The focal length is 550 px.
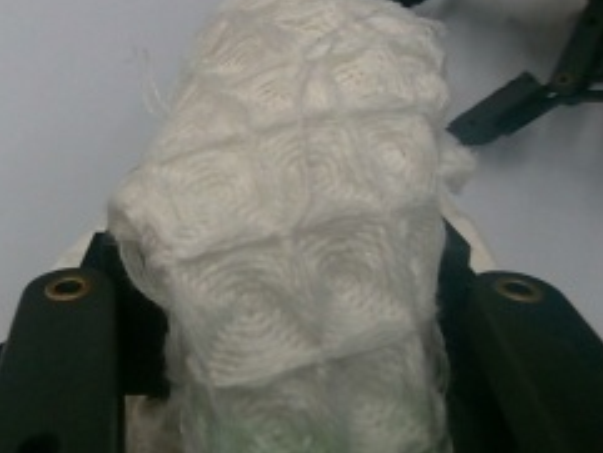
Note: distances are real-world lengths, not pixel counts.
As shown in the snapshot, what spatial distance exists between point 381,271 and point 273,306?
0.050ft

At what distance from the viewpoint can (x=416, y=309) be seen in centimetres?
7.7

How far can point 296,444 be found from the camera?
71 mm

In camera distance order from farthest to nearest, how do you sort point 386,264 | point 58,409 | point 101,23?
point 101,23
point 386,264
point 58,409

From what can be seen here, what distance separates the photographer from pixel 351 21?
0.296 feet

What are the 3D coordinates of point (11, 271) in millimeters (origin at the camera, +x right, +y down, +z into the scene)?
(-123, 19, 216)

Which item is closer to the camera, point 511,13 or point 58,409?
point 58,409

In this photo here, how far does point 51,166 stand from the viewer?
0.24 meters

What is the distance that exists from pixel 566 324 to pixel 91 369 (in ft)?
0.19

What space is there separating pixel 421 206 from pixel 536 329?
0.070ft

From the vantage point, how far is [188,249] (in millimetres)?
72

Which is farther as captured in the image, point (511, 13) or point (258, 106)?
point (511, 13)

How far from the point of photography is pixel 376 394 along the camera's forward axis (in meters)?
0.07

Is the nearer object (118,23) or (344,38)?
(344,38)

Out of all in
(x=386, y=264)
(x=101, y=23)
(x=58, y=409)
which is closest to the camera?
(x=58, y=409)

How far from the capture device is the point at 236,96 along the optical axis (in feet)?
0.27

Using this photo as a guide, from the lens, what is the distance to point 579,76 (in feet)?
0.73

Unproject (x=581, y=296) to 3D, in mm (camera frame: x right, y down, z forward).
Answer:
(110, 28, 233)

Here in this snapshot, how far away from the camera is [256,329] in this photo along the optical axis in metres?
0.07

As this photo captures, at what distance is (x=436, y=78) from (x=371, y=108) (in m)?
0.02

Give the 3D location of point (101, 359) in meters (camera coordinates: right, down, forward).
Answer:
(-0.023, 0.015, 0.061)

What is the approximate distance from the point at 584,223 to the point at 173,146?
0.22 metres

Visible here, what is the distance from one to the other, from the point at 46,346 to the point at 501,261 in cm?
20.9
